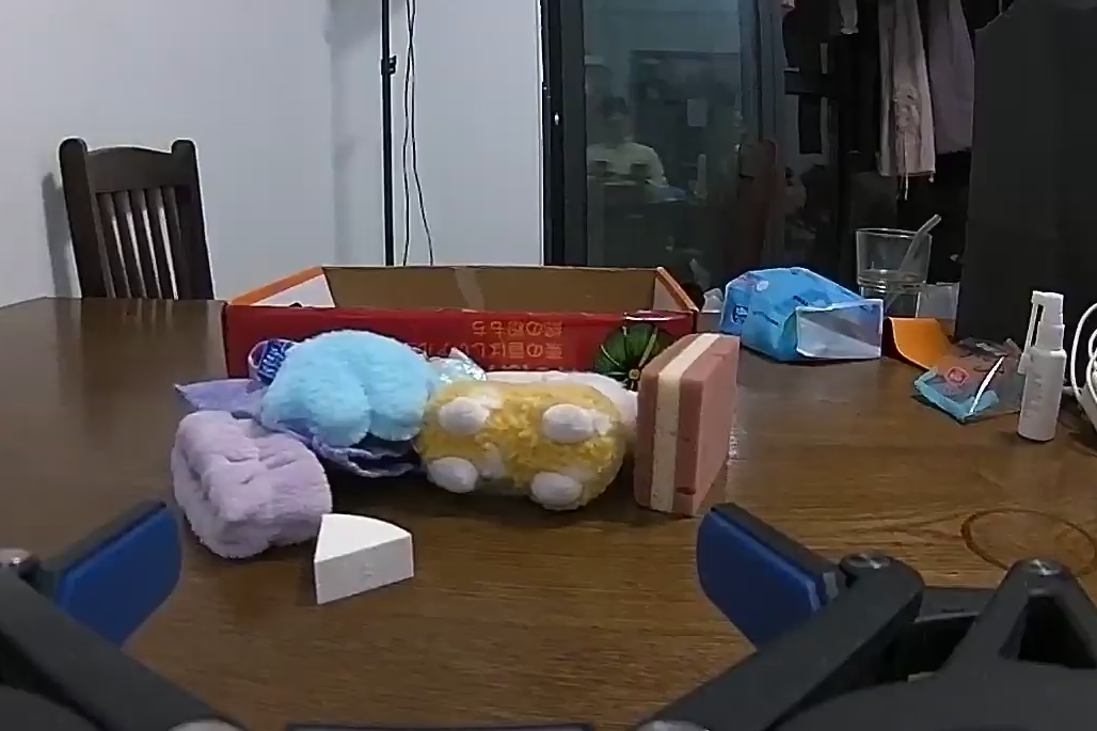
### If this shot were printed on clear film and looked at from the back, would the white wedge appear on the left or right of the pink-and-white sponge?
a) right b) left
a)

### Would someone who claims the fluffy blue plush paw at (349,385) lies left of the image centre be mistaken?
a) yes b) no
b)

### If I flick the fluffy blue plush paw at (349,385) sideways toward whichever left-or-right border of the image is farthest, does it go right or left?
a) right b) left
a)

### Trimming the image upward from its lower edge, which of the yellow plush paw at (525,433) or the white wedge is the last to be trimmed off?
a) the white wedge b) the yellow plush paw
b)

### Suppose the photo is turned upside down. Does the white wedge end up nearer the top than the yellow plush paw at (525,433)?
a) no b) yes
b)

